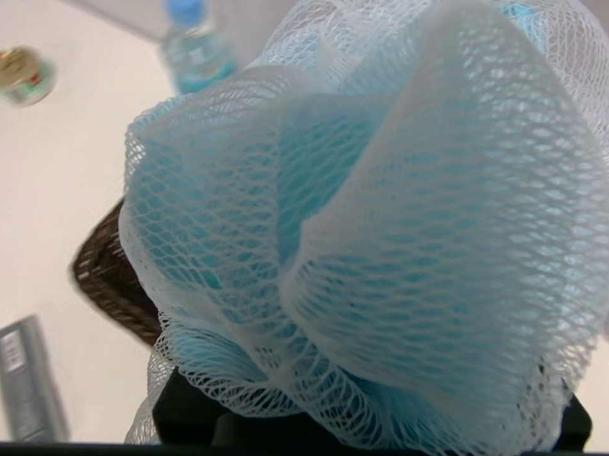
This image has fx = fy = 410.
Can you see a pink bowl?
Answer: No
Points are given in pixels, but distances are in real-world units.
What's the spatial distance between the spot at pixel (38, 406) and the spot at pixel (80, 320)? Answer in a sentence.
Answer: Between the spot at pixel (38, 406) and the spot at pixel (80, 320), the distance is 7.9 centimetres.
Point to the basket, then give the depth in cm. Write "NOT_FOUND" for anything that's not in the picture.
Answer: (110, 279), 27.6 centimetres
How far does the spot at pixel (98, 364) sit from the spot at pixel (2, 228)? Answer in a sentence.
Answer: The Euclidean distance from the spot at pixel (2, 228) to the spot at pixel (98, 364) measures 19.8 centimetres.
